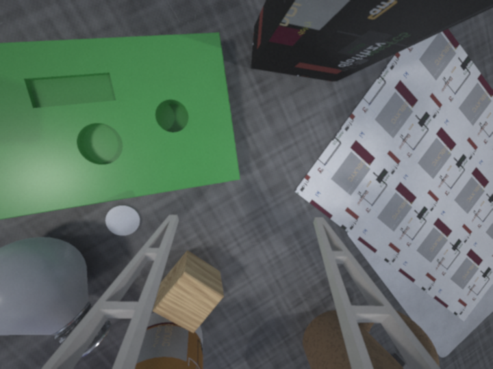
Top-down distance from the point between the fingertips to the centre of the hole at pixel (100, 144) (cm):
10 centimeters
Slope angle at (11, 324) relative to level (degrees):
22 deg
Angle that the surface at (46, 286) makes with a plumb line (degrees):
44 deg
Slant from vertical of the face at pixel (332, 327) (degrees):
6 deg
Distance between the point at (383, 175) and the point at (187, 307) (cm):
21 centimeters
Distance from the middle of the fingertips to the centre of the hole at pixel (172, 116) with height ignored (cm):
7 centimeters
